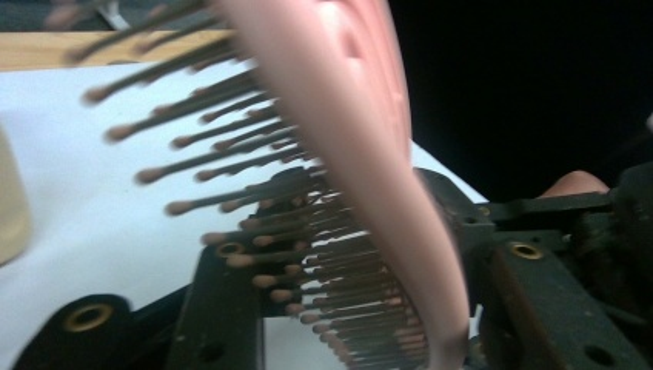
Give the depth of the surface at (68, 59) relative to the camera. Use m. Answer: Approximately 0.322 m.
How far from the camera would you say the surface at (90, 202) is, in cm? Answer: 22.3 cm or so.
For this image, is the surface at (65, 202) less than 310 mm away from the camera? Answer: yes
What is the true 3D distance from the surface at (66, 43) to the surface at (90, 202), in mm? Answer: 241 mm or so.
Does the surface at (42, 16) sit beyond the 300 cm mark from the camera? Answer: no
